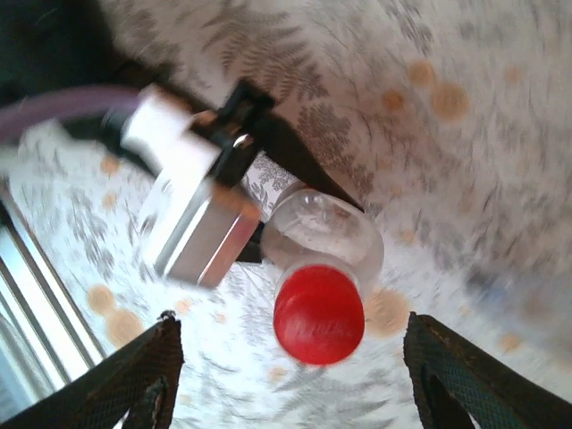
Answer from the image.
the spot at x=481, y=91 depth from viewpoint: 34.6 centimeters.
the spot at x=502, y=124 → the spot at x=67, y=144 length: 45.7 centimeters.
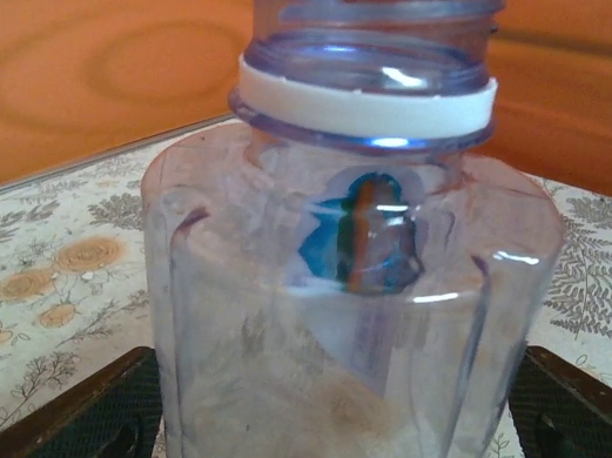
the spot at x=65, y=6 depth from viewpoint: 40.0 centimeters.
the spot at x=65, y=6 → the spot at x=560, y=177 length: 51.2 centimeters.
